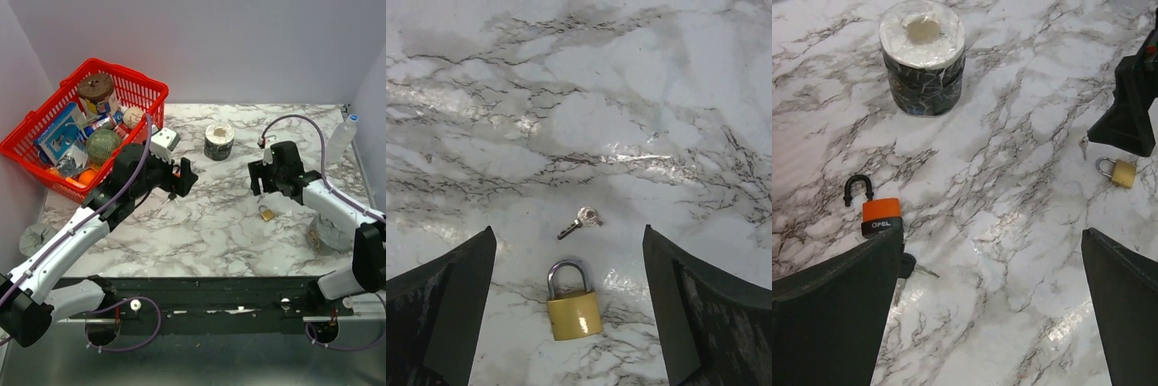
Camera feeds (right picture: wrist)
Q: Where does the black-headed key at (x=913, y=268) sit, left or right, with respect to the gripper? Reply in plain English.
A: To grasp the black-headed key at (x=913, y=268), the jaws have to slide left.
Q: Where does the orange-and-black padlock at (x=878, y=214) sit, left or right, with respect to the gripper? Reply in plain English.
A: To grasp the orange-and-black padlock at (x=878, y=214), the jaws have to slide left.
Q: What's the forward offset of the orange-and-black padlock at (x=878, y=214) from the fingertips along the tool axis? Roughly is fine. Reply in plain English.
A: Counting only the direction the gripper points, the orange-and-black padlock at (x=878, y=214) is ahead of the jaw tips by 5 in.
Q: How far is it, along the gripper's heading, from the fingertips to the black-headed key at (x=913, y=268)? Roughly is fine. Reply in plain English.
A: The gripper's remaining advance to be level with the black-headed key at (x=913, y=268) is 3 in.
